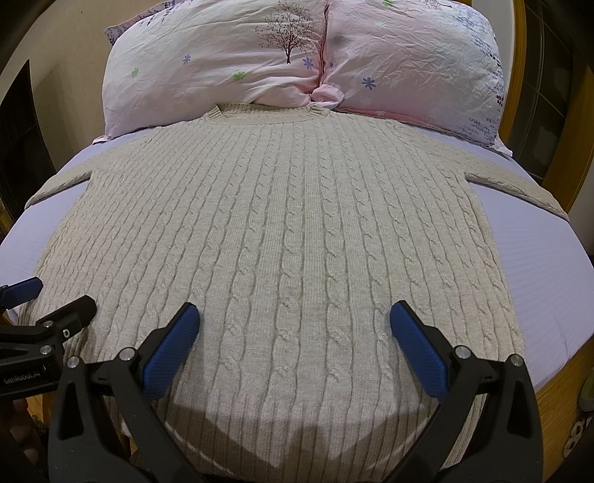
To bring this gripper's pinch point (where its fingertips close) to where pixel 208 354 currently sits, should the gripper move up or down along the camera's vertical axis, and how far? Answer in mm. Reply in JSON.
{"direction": "down", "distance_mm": 24}

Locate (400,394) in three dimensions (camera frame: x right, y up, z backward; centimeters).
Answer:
(5.5, -7.9, -9.0)

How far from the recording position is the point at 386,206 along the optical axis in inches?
7.03

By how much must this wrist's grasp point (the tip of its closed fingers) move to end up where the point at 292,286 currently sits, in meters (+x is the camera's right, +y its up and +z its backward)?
(-0.003, 0.011, -0.006)

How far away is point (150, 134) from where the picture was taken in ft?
1.038

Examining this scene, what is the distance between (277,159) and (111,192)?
20.8 centimetres

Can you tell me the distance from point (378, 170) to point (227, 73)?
0.338m

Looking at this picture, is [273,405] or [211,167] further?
[211,167]

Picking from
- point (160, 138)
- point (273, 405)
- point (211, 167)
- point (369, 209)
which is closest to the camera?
point (273, 405)

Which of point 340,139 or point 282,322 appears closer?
point 282,322

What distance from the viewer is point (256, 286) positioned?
13.6cm

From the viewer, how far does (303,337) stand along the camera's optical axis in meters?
0.115

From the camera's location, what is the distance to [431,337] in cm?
8.1

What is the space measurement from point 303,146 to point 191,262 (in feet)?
0.586

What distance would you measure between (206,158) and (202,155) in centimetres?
1.2

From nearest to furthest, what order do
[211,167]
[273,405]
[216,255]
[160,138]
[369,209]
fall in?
1. [273,405]
2. [216,255]
3. [369,209]
4. [211,167]
5. [160,138]

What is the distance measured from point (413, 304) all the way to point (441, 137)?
1.343 ft

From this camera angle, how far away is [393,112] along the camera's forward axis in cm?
37.5

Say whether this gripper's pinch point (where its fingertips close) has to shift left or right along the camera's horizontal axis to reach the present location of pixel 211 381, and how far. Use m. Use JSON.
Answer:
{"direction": "left", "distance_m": 0.045}

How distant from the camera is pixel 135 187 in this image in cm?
21.1

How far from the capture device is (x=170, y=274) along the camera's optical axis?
0.464 ft

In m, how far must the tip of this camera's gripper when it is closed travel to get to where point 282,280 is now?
0.019

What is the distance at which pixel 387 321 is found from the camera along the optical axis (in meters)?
0.118

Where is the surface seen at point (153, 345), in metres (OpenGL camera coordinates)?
(-0.060, -0.044, -0.077)

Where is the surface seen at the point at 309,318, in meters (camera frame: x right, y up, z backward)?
(0.008, -0.042, -0.122)

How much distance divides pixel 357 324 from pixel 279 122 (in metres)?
0.290

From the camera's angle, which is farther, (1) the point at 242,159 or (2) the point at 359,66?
(2) the point at 359,66
